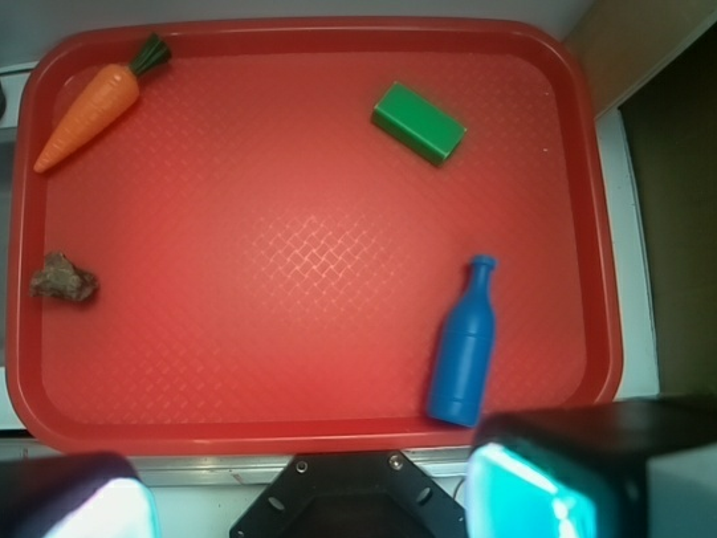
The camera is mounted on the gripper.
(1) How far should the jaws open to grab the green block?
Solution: About 0.037m across.
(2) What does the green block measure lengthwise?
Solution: Best guess, 0.065m.
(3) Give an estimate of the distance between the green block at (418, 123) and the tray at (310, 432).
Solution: The distance is about 0.232m.
